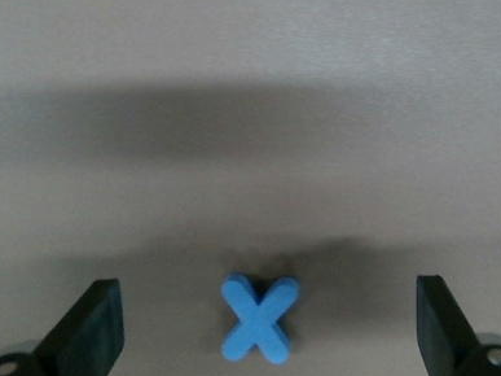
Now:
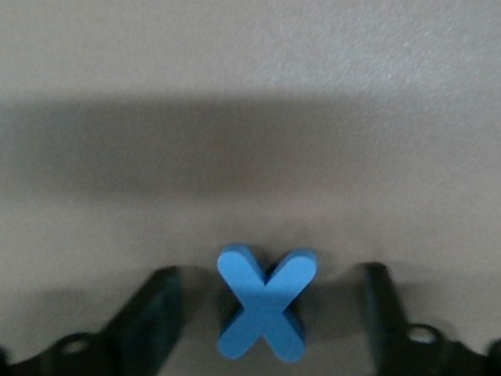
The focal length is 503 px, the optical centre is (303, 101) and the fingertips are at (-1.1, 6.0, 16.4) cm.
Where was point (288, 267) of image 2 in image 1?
[276, 292]
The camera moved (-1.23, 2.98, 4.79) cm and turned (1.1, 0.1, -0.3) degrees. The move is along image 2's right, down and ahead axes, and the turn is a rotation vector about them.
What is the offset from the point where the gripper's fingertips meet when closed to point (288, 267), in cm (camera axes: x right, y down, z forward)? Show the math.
In image 1: (276, 292)
Lens distortion: small
Without the rotation = (276, 292) rotated by (-1.1, -0.1, 0.3) degrees = (274, 303)
Parallax in y = 303 - 267 = 36 px
Pixels from centre = 303 - 101 = 202 px
Depth = (focal length * move down - pixels from centre * move ahead) / parallax = (503 * 2.98 - 202 * 4.79) / 36 = (1498.94 - 967.58) / 36 = 531.36 / 36 = 14.8 cm
Right of the camera = (x - centre x) * depth / focal length = (288 - 303) * 14.8 / 503 = -0.4 cm
Down from the camera = (y - centre y) * depth / focal length = (267 - 101) * 14.8 / 503 = 4.9 cm
From the fingertips = (right, down, depth) - fingertips = (-0.4, 4.9, 14.8) - (-1.1, 6.0, 16.4) = (0.7, -1.1, -1.6) cm
Would closing now pinch that exact spot? maybe
